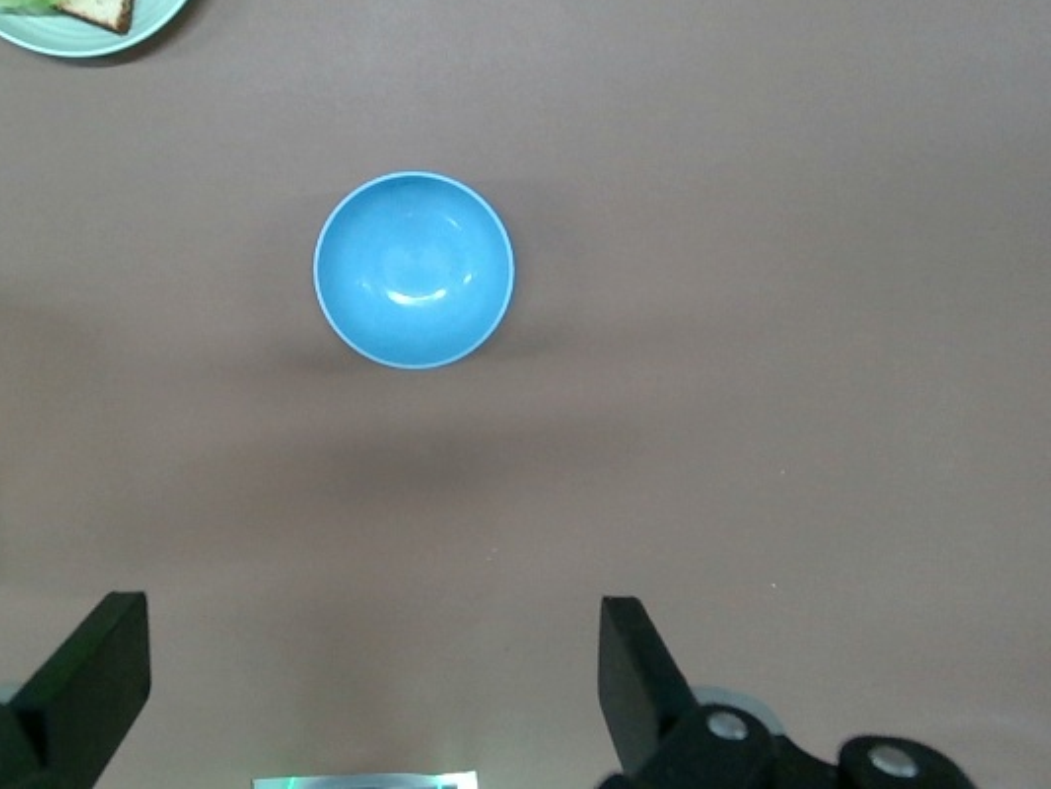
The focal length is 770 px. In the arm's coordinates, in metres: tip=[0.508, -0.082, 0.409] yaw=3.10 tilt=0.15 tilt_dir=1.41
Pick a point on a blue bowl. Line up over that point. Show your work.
Blue bowl: pixel (413, 255)
Where the gripper would land: (420, 281)
Gap right in the picture ≈ -0.005 m
Gap up in the picture ≈ 0.020 m
Picture right, in the arm's axes = (cos(yaw), sin(yaw)) = (cos(3.10), sin(3.10)) = (-0.999, 0.042)
Picture up, in the arm's axes = (-sin(yaw), cos(yaw)) = (-0.042, -0.999)
Move = gap right · picture right + gap up · picture up = -0.005 · (-0.999, 0.042) + 0.020 · (-0.042, -0.999) = (0.004, -0.020) m
Target = tip + move = (0.508, -0.082) + (0.004, -0.020) = (0.512, -0.102) m
Length of the move = √(0.004² + (-0.020)²) = 0.02040 m
Lined up before the move (within 0.02 m)? 0.02040 ≥ 0.02, so no
